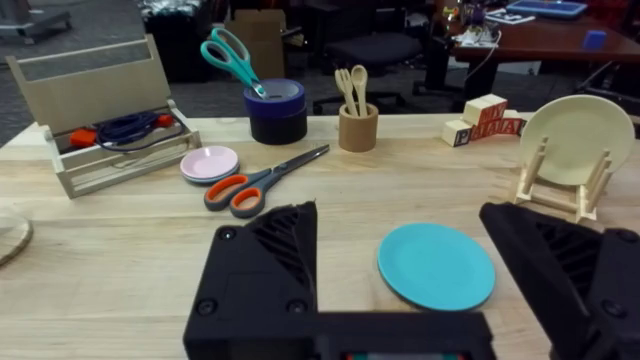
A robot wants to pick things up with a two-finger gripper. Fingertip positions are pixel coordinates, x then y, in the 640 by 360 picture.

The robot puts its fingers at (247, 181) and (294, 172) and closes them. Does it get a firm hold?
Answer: No

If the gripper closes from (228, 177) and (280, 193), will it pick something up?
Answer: No

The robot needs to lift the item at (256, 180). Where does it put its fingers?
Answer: [[250, 171], [293, 182]]

